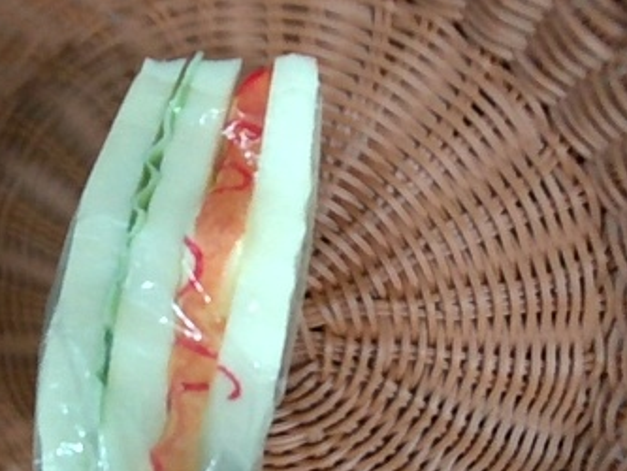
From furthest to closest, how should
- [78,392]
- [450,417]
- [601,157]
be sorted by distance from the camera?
[450,417] > [601,157] > [78,392]

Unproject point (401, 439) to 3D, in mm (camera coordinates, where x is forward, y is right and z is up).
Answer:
(246, 29, -68)

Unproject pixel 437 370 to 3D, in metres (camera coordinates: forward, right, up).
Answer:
(0.239, 0.039, -0.043)

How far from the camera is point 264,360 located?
0.439 ft

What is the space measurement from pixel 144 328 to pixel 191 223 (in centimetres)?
2.2

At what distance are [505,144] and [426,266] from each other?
0.04 m

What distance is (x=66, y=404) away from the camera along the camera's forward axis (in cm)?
12.7

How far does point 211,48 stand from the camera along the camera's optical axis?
0.23 meters

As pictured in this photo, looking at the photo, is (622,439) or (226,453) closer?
(226,453)

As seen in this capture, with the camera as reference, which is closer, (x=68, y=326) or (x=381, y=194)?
(x=68, y=326)

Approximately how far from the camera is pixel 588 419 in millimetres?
242

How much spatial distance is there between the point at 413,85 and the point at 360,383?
0.10 metres

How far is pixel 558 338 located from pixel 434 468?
0.194 ft

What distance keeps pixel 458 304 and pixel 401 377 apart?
0.03 meters

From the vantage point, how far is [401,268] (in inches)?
9.19

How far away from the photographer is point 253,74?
153 mm

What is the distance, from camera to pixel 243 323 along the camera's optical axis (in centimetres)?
13.4

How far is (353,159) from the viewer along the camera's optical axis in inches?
8.99

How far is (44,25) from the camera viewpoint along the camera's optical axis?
0.714 ft

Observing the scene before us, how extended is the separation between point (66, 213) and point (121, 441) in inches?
5.23

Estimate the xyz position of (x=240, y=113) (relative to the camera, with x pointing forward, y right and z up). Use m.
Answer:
(0.147, -0.015, 0.024)

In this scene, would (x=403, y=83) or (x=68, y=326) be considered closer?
(x=68, y=326)

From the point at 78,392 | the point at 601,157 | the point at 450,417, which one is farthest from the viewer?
the point at 450,417
